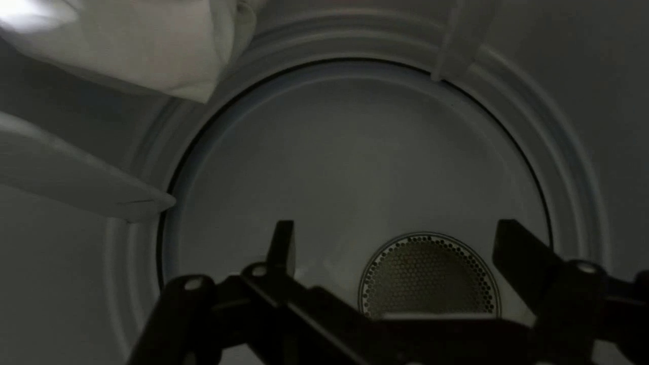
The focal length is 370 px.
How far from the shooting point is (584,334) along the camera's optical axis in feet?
0.264

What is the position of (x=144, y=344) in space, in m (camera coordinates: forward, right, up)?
(0.085, -0.041, -0.037)

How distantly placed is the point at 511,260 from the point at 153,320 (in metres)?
0.127

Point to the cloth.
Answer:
(142, 46)

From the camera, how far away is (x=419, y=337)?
0.088 metres

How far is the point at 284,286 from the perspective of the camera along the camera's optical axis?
0.343 feet

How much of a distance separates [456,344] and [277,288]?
0.048 m

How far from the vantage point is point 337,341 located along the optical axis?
79 millimetres

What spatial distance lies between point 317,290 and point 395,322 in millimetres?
21

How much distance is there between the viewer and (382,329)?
0.266ft

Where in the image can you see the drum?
(355, 152)

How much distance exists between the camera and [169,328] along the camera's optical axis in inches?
3.51

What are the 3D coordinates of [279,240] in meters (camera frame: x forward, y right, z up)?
(0.136, -0.017, -0.021)

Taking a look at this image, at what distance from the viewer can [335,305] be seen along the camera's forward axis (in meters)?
0.091

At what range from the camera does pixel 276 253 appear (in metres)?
0.128
